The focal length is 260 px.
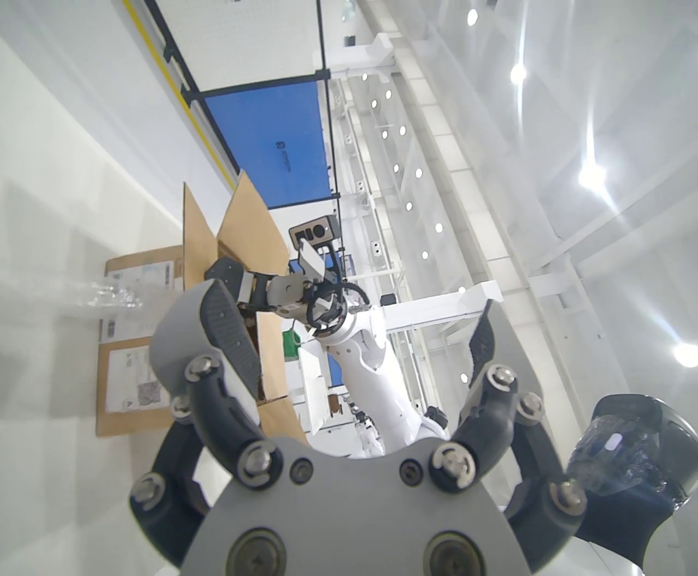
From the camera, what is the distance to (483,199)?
5.08m

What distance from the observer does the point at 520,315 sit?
448.3 centimetres

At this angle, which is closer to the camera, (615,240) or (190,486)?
(190,486)

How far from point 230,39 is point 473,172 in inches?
190.06

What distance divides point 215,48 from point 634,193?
14.962ft

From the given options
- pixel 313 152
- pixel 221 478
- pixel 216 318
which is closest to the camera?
pixel 216 318

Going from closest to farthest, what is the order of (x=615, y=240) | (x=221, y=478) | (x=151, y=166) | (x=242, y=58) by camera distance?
1. (x=221, y=478)
2. (x=151, y=166)
3. (x=242, y=58)
4. (x=615, y=240)

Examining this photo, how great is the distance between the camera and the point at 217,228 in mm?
2281

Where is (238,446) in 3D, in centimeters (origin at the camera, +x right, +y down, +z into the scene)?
(-3.0, 4.1, 6.5)

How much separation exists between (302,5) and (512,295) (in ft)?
15.65

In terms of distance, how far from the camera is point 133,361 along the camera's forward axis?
1.050ft

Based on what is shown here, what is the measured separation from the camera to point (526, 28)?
11.390 feet

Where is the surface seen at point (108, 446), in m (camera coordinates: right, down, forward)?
(-0.311, 0.198, 0.301)

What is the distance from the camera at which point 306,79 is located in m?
2.00

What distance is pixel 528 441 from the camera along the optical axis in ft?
0.23

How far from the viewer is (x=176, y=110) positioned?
6.045 feet

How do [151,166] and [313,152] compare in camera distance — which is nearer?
[151,166]

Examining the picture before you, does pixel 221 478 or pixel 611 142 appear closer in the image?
pixel 221 478

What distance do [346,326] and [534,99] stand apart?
5227 mm

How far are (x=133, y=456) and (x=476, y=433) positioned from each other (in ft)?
1.55

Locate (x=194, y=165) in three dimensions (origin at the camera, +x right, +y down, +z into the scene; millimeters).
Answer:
(-1291, -971, 2003)

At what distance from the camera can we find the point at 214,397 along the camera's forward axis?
0.07 m

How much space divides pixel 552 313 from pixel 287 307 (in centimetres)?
523.7
